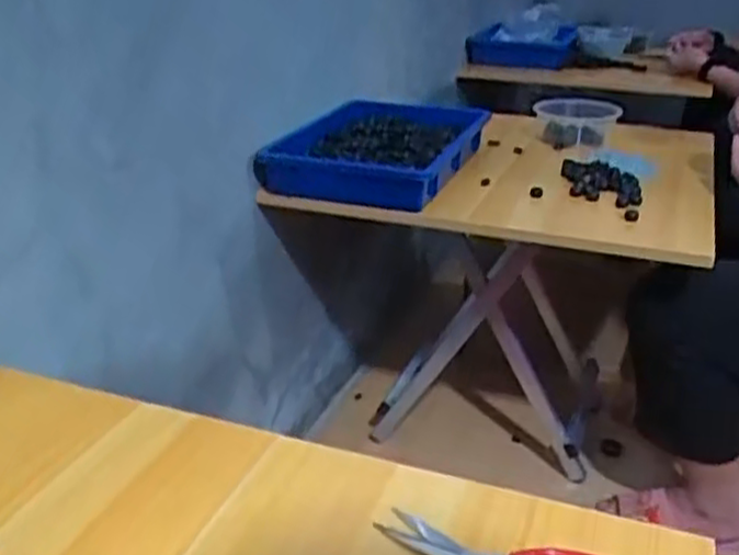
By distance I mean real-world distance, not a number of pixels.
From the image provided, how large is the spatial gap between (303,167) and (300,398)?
561 millimetres

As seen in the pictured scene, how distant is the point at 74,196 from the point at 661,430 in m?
0.911

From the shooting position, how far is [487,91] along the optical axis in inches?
82.46

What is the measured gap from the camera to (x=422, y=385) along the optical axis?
1.414 m

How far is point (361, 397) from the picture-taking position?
59.84 inches

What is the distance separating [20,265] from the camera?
771 mm

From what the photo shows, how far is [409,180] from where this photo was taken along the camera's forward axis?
100.6cm

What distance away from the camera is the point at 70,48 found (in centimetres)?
71.8

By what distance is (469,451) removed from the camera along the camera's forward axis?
142.3 centimetres

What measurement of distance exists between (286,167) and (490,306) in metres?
0.438

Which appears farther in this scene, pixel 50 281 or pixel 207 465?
pixel 50 281

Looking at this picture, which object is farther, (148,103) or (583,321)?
(583,321)

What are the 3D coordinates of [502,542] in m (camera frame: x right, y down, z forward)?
(0.081, 0.161, 0.481)

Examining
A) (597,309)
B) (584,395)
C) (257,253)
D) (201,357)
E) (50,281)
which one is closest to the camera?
(50,281)

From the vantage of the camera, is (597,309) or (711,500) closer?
(711,500)

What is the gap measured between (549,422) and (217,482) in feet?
3.020

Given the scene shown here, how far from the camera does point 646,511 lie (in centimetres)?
123.9

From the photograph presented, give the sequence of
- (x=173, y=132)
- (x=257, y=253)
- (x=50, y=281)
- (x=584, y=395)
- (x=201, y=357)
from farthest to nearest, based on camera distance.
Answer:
(x=584, y=395)
(x=257, y=253)
(x=201, y=357)
(x=173, y=132)
(x=50, y=281)

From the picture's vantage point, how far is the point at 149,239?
921 millimetres

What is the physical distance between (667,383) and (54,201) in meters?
0.847

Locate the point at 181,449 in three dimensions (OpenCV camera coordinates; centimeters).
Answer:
(-13.5, 12.3, 56.7)

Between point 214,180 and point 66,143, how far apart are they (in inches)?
10.93

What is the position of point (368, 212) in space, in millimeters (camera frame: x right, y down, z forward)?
(-1, -86, 1038)
